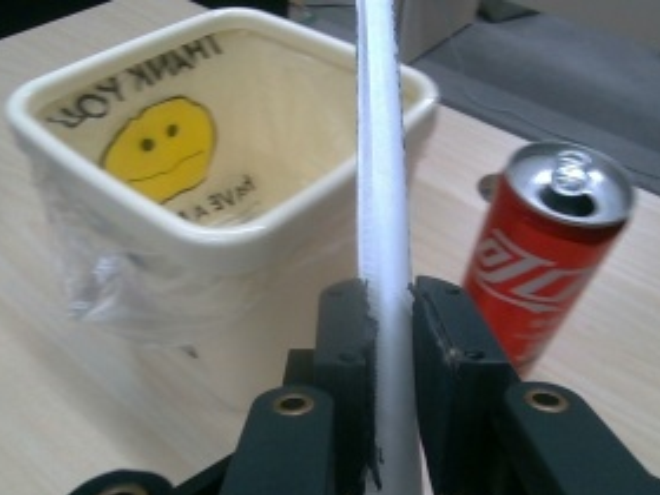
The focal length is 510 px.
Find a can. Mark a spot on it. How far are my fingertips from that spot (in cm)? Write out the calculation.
Where the fingertips would meet: at (381, 312), depth ≈ 11.2 cm
Can: at (562, 206), depth ≈ 21.0 cm
Ahead = object depth − fingertip depth = 21.0 − 11.2 = 9.8 cm
Right of the fingertips ≈ 8.2 cm
Down from the fingertips ≈ -3.8 cm
Distance = √(ahead² + right² + down²) = √(9.8² + 8.2² + (-3.8)²) = 13.3 cm
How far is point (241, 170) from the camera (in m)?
0.374
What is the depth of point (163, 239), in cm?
18.5
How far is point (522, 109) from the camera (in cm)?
172.6
